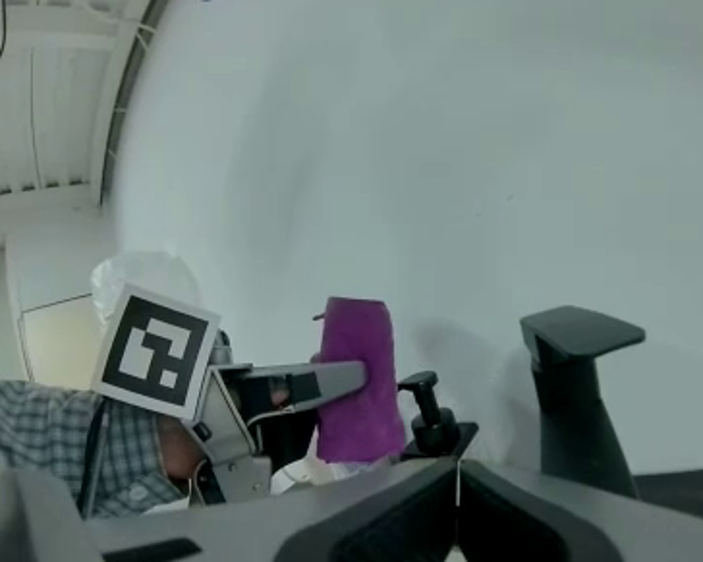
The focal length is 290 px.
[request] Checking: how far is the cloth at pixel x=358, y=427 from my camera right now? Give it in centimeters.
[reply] About 23.2 cm.
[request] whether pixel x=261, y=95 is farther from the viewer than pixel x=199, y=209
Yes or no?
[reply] No.
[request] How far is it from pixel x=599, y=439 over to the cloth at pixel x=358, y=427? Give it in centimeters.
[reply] Around 18.5 cm.
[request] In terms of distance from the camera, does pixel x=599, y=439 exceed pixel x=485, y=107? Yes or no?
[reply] No.
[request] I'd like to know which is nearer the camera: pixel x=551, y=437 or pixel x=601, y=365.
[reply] I'd say pixel x=551, y=437.
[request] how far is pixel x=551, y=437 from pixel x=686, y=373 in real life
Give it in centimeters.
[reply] That's roughly 14.6 cm.
